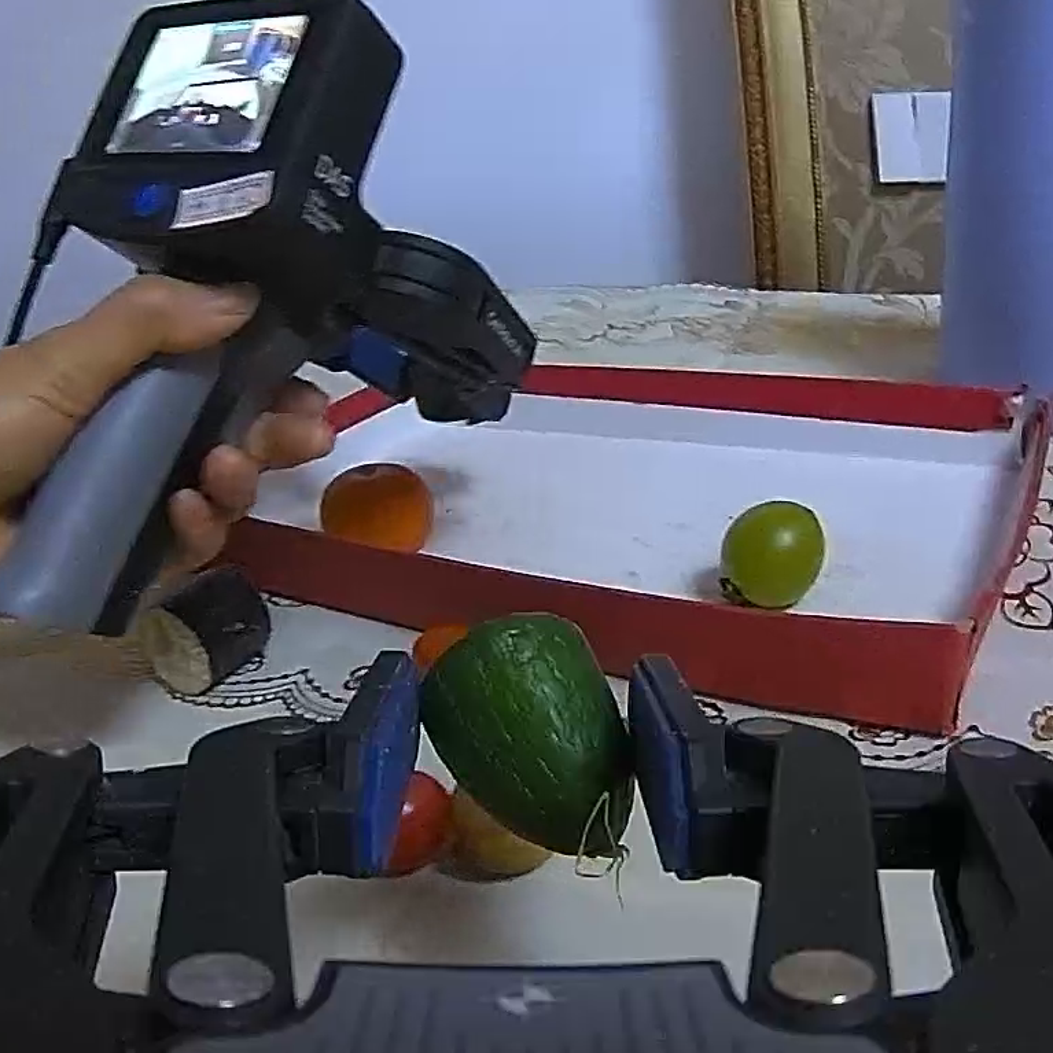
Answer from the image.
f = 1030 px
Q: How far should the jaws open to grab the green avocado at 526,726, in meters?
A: That'd be about 0.024 m.
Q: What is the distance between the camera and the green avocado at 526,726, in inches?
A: 4.9 in.
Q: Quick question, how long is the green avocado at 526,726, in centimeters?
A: Estimated 3.4 cm.
